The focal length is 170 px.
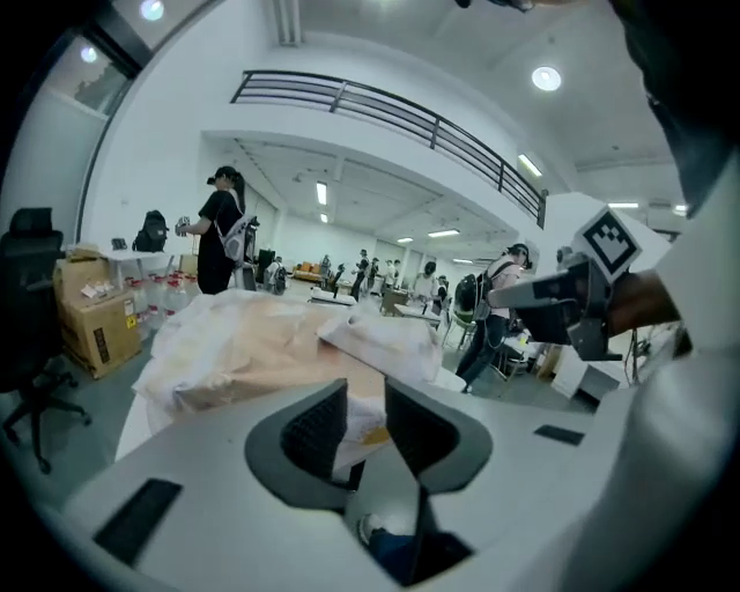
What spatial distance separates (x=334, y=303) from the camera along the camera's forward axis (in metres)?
2.122

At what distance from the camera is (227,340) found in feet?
1.080

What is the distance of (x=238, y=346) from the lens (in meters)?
0.325

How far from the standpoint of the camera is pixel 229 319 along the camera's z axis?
411 mm

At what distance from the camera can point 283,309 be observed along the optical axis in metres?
0.576

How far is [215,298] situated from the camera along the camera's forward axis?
19.83 inches

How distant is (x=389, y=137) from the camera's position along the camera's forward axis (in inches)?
71.25

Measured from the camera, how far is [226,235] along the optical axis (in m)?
1.057

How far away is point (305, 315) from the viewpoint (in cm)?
57.7
